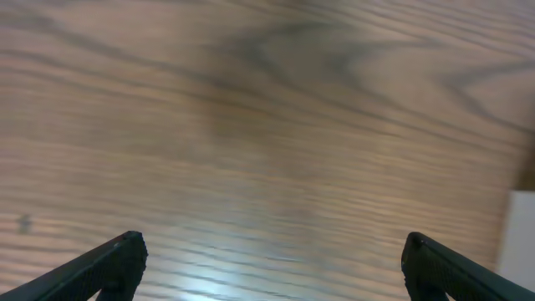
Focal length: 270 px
Check whether the container near (520, 243) lies right of the TCP.
Answer: Yes.
How much does the wrist need to advance for the fingertips to be even with the container near (520, 243)? (Unit: cm)
Answer: 11.0
